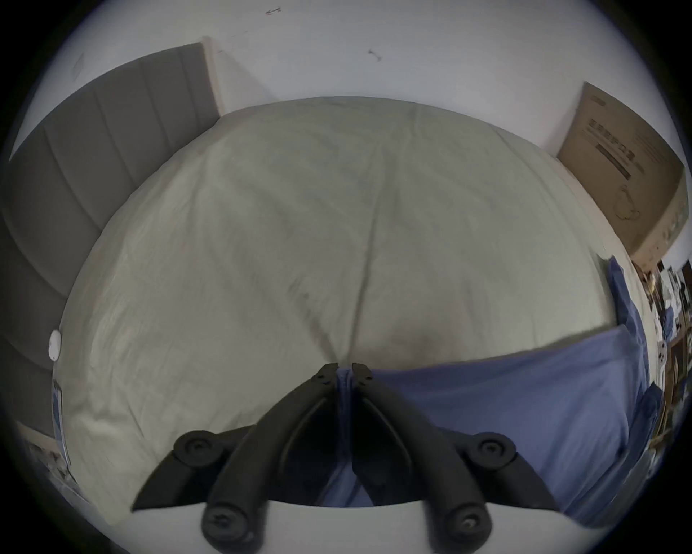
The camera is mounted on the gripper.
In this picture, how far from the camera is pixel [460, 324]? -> 125 mm.
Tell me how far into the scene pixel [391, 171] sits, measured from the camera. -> 221 mm.
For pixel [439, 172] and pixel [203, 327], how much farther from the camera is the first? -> 104 mm.
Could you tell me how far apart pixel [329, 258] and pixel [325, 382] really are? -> 91 mm.
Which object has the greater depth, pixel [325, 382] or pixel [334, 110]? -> Pixel [334, 110].
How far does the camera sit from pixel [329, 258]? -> 153 mm.
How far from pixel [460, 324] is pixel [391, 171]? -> 188 mm.
